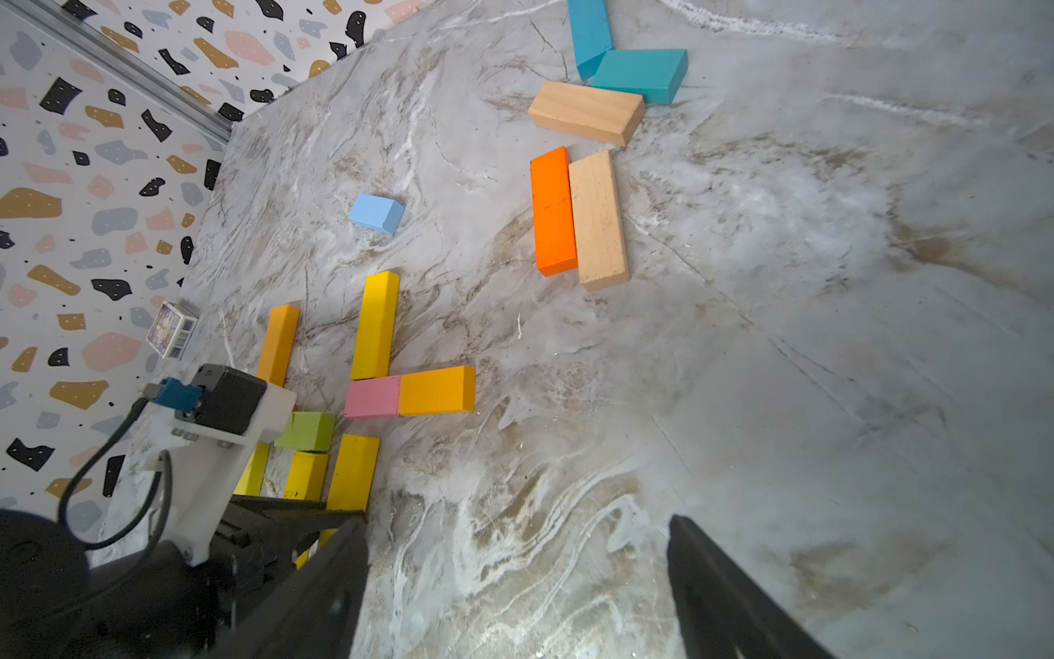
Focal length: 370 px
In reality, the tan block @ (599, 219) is 30 mm wide.
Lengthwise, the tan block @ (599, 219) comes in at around 91 mm.
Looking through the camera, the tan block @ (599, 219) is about 242 mm away.
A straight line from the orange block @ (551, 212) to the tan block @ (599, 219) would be 38 mm long.
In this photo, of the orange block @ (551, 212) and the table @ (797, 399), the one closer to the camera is the table.
